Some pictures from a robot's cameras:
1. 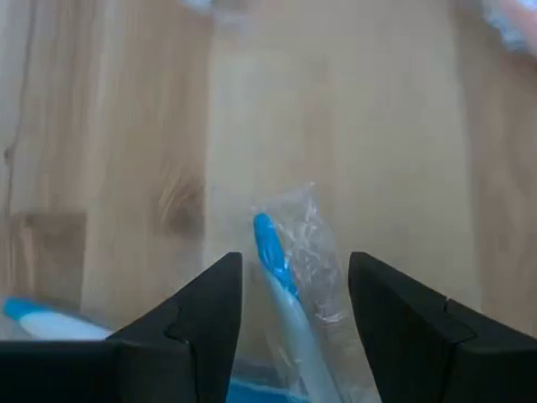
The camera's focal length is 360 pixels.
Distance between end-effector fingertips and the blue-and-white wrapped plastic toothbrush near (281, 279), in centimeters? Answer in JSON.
{"estimate_cm": 1.0}

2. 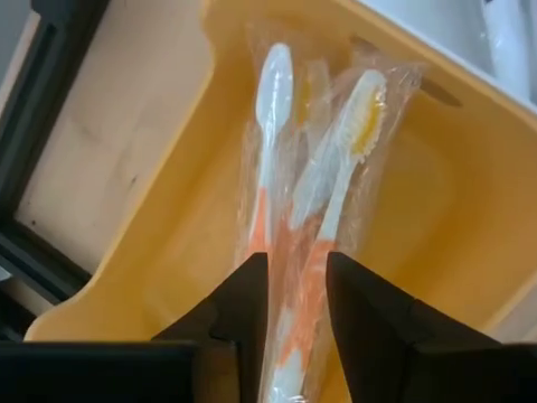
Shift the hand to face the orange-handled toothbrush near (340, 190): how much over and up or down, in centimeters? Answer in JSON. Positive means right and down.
{"right_cm": 1.6, "down_cm": -1.4}

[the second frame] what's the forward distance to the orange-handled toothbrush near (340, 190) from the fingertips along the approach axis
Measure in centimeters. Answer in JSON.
{"estimate_cm": 3.2}

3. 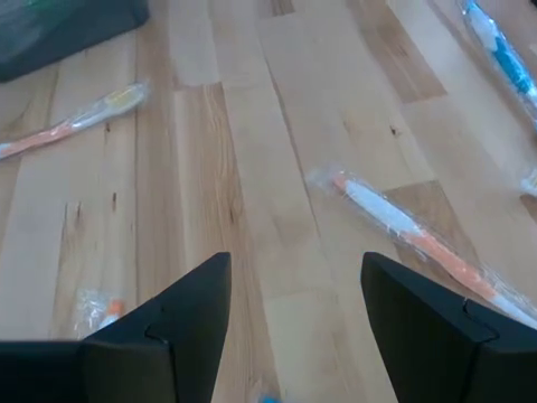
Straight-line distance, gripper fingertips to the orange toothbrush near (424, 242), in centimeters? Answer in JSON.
{"estimate_cm": 14.2}

